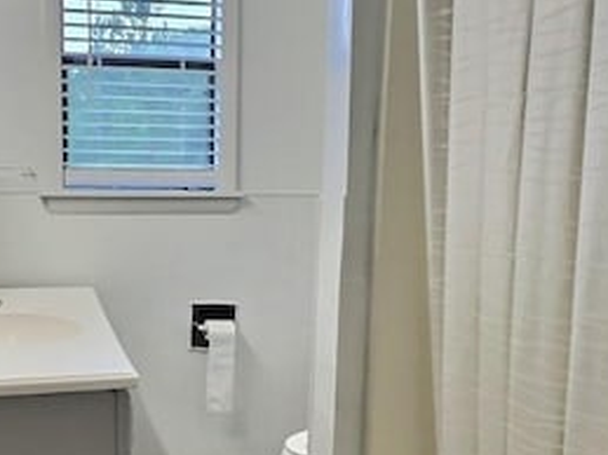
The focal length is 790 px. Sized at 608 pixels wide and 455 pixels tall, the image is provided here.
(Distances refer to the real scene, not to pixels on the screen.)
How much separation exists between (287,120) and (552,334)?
1.89m

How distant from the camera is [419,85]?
170cm

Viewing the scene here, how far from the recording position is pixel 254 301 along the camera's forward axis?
2942mm

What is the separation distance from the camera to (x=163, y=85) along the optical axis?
2839 mm

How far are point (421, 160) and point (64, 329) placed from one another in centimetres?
108

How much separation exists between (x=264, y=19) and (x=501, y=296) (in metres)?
1.85

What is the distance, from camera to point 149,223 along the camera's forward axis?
280 centimetres

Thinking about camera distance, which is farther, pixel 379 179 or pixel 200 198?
pixel 200 198

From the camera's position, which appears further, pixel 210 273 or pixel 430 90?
pixel 210 273

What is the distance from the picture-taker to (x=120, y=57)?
9.15 feet

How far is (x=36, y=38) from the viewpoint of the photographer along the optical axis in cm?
267

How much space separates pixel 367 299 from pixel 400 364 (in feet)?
0.51

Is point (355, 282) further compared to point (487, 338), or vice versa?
point (355, 282)

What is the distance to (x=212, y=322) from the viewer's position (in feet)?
9.34

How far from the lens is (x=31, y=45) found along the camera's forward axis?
2662mm

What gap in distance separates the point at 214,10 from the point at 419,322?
5.24 ft

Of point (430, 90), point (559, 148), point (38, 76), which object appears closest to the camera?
point (559, 148)

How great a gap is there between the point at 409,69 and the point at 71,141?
4.77 ft

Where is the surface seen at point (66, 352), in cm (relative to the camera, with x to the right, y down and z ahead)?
(-52, 27, 166)

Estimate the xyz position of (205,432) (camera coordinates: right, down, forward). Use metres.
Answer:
(-0.38, 0.78, 2.91)

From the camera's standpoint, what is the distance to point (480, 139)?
1.38m

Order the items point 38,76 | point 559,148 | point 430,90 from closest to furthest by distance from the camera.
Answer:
point 559,148
point 430,90
point 38,76

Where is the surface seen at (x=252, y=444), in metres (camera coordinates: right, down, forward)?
(-0.20, 0.84, 2.97)
